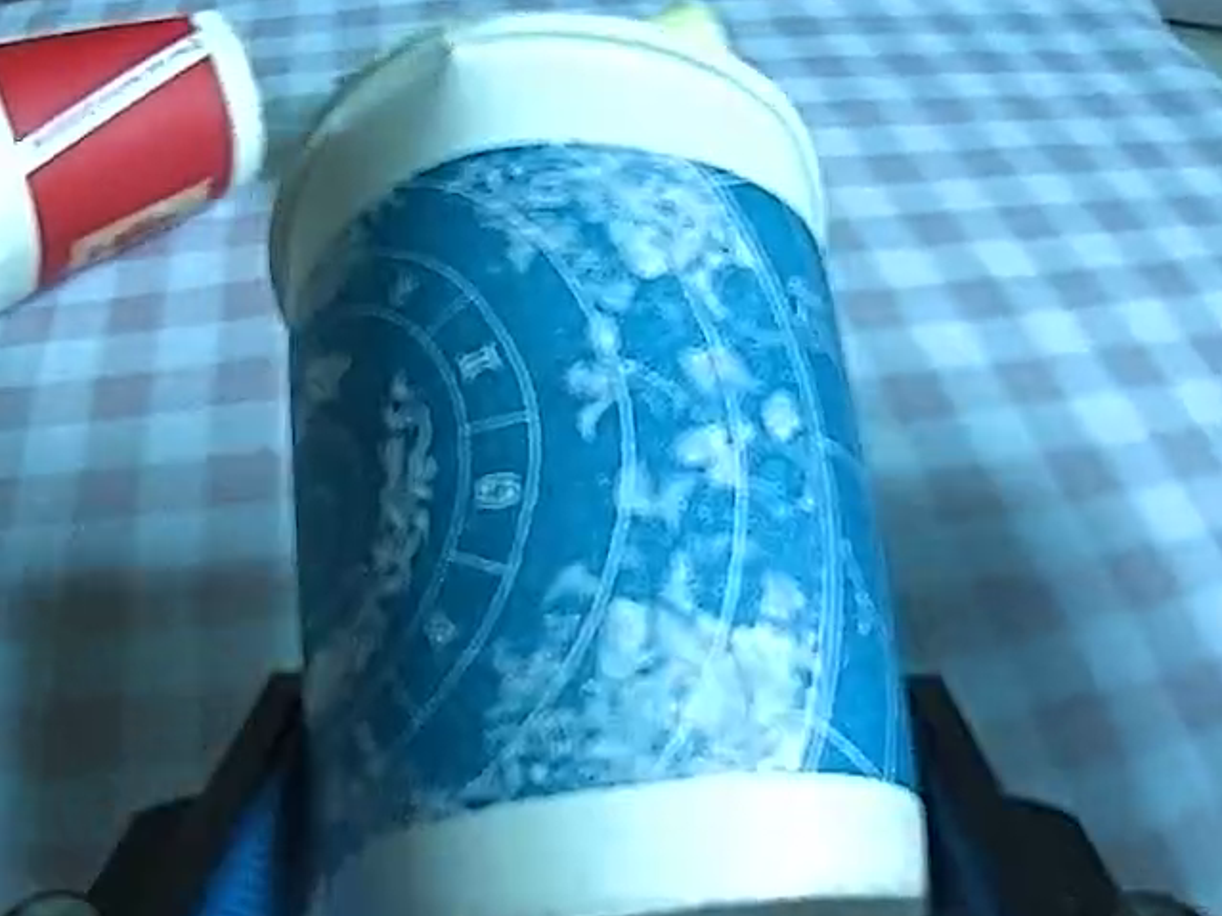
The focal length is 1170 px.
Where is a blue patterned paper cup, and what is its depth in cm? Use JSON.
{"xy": [599, 477], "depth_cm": 9.1}
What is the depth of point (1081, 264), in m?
0.29
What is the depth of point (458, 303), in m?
0.10
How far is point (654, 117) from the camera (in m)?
0.11
